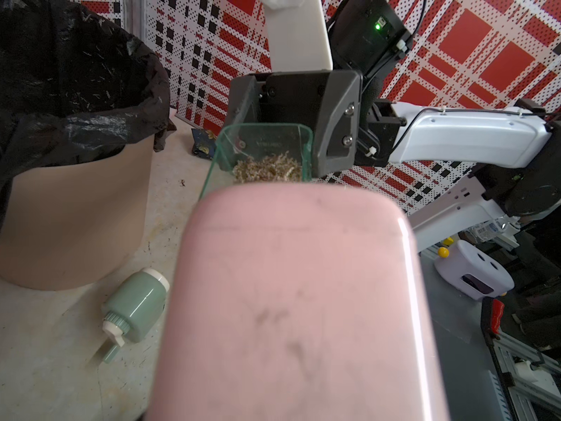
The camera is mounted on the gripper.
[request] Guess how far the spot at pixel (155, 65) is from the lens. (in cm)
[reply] About 27.8 cm.
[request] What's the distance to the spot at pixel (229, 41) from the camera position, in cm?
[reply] About 62.2 cm.
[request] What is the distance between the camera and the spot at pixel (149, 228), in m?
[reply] About 0.474 m.
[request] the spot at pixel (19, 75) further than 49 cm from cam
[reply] No.
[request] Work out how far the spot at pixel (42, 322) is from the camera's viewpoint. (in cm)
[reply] About 33.3 cm.
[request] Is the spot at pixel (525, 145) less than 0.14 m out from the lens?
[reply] No.
